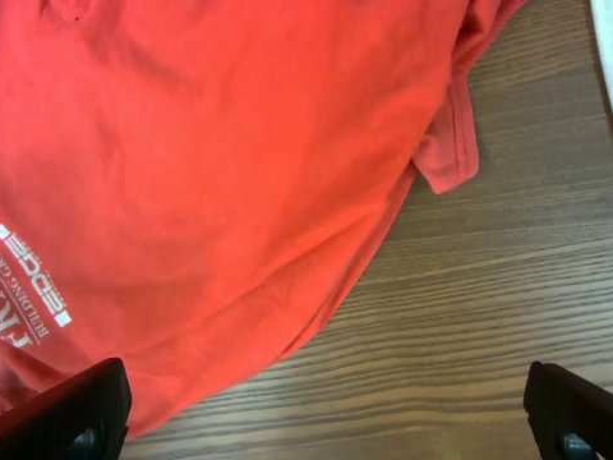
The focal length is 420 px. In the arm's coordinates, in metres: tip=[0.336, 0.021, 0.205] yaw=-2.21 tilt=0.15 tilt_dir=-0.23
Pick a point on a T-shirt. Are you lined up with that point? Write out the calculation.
T-shirt: pixel (184, 142)
Spot straight below the gripper: (354, 193)
Error right in the picture ≈ -0.126 m
Error up in the picture ≈ 0.034 m
Picture right, in the arm's axes = (cos(yaw), sin(yaw)) = (cos(-2.21), sin(-2.21)) = (-0.597, -0.803)
Picture up, in the arm's axes = (-sin(yaw), cos(yaw)) = (0.803, -0.597)
Move = error right × picture right + error up × picture up = -0.126 × (-0.597, -0.803) + 0.034 × (0.803, -0.597) = (0.103, 0.081) m
Goal = tip + move = (0.336, 0.021) + (0.103, 0.081) = (0.439, 0.102) m
Distance to move = √(0.103² + 0.081²) = 0.131 m
Lined up (within 0.02 m)? 0.131 ≥ 0.02, so no
